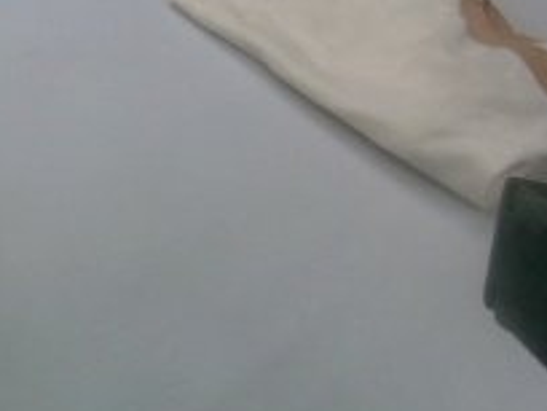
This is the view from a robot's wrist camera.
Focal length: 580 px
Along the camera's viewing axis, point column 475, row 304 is 22 centimeters out.
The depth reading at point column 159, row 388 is 18 centimeters.
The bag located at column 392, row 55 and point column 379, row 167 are 8 centimeters apart.
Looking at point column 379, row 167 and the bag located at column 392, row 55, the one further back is the bag located at column 392, row 55.
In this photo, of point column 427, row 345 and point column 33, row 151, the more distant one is point column 33, row 151.
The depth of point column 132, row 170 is 25 centimeters.
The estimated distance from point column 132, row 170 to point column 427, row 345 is 14 centimeters.
